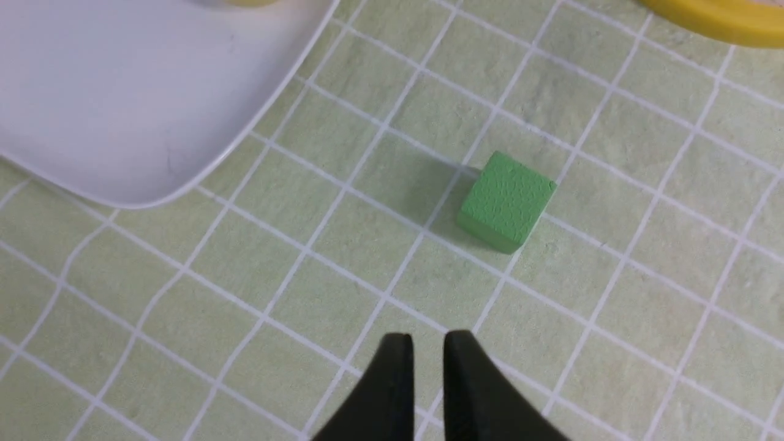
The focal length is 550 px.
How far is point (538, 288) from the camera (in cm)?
26.8
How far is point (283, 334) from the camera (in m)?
0.267
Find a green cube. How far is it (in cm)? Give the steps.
Position in the image: (507, 199)
Edge pixels: (483, 240), (526, 168)
Size in the image = sqrt((526 - 483)^2 + (240 - 168)^2) = 84 px
Actual size ≈ 3.9 cm
Depth = focal length * actual size / size in the image = 550 * 3.9 / 84 = 25.5 cm
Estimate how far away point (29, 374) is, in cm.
26.5
